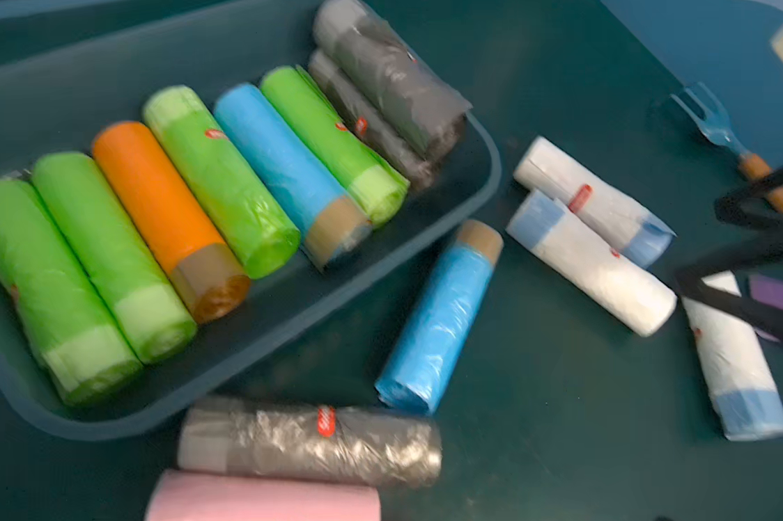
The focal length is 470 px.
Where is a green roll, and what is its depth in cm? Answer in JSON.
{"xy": [158, 325], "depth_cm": 28.4}
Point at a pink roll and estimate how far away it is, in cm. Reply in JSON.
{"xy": [219, 519], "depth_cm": 25.1}
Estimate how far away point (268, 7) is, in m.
0.38
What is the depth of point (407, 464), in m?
0.28
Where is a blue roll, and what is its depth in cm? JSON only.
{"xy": [414, 382], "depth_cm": 30.4}
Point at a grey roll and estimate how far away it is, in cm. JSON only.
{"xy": [320, 443], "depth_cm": 27.3}
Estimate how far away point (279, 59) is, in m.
0.42
